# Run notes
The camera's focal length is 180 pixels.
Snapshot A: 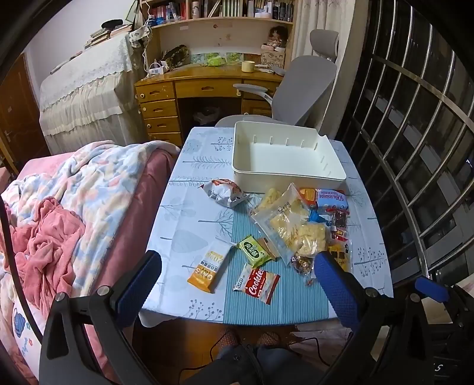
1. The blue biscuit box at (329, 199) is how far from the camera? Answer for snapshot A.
44.9 cm.
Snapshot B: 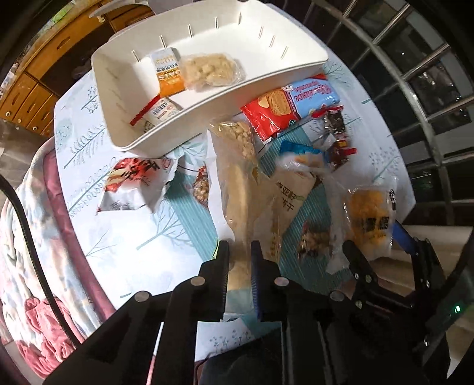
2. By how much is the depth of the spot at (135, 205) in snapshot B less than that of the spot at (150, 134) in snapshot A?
123.7 cm.
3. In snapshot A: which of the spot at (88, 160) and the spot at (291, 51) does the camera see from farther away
The spot at (291, 51).
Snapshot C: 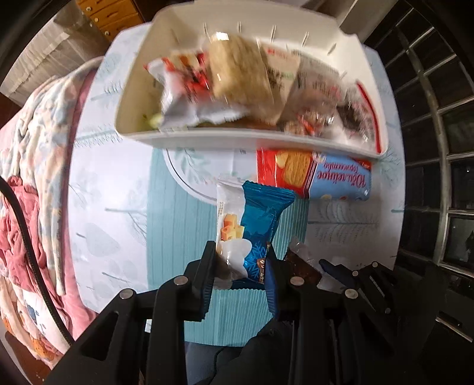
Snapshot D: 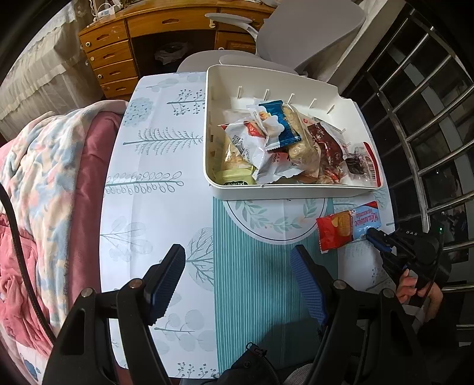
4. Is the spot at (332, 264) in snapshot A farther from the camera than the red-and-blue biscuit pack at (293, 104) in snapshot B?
Nope.
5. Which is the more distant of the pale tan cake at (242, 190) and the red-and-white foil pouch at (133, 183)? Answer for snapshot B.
The red-and-white foil pouch.
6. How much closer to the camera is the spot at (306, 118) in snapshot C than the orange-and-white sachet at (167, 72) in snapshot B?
3.9 cm.
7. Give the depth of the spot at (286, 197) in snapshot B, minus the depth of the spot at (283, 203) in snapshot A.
-16.4 cm.
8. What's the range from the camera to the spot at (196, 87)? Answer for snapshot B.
23.4 cm.
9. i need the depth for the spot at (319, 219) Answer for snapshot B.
26.0 cm.
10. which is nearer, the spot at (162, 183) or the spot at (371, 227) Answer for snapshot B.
The spot at (371, 227).
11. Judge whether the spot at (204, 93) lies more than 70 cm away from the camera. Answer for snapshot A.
Yep.
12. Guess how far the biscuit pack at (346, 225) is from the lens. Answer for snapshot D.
27.3 cm.
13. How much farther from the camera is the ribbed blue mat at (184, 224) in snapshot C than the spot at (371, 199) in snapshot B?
9.2 cm.
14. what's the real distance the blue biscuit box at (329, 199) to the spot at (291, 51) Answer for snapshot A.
136.2 cm.
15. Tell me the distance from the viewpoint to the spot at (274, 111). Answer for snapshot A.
104.6 cm.
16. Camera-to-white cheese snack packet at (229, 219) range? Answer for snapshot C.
10.4 cm.
